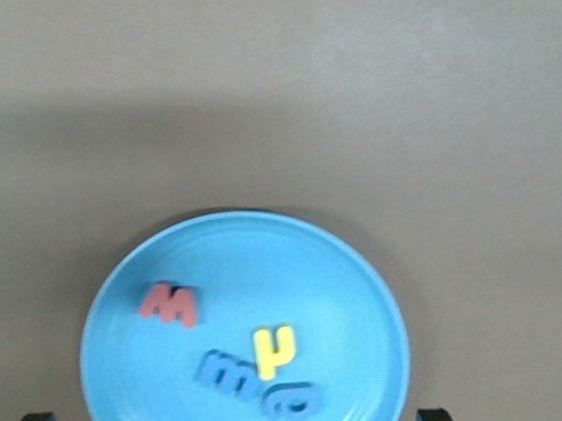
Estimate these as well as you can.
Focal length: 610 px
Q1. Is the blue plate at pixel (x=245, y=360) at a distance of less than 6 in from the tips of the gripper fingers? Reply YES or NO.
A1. NO

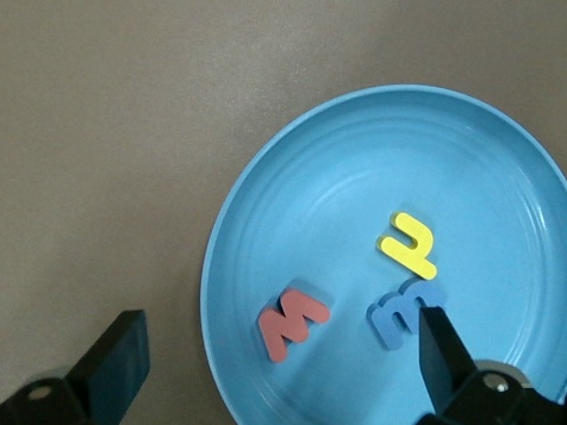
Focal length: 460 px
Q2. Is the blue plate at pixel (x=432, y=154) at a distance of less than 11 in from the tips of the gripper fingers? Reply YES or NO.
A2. YES

